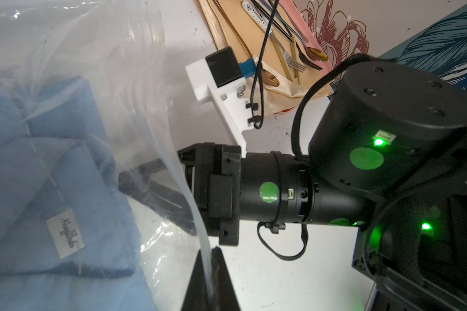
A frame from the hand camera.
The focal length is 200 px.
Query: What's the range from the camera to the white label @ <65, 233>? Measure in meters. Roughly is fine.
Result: Somewhere near 0.15 m.
